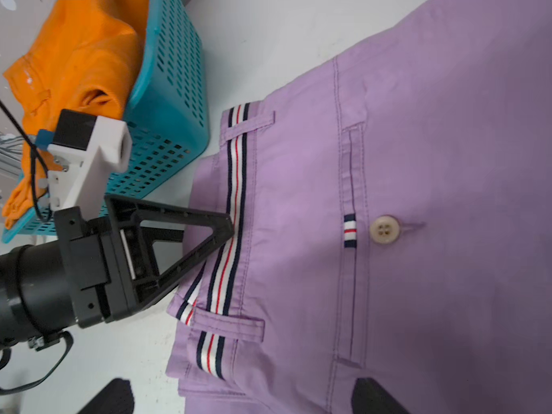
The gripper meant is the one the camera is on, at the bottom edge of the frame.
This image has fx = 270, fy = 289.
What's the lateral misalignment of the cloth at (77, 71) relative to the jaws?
My estimate is 15.2 cm to the left.
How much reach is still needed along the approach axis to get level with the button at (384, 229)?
8.2 cm forward.
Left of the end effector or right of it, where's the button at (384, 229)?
I'd say right.
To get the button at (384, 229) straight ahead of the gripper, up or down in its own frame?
Shift up.
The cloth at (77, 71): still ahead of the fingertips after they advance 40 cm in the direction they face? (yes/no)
no
